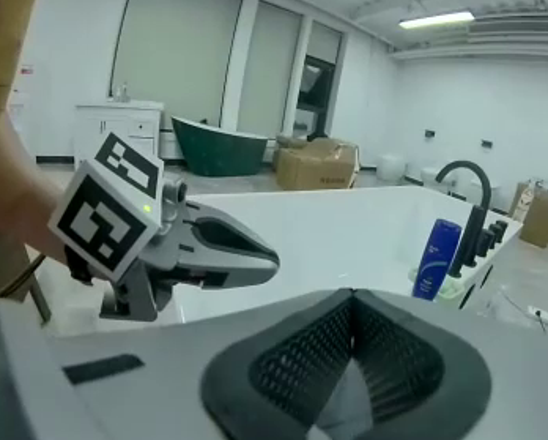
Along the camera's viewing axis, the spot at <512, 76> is 1.8 m out.
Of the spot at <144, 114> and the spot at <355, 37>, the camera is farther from the spot at <355, 37>.
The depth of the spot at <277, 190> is 2.9 m.
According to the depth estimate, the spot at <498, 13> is 1.3 m from the camera.
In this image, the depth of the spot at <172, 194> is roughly 0.2 m.
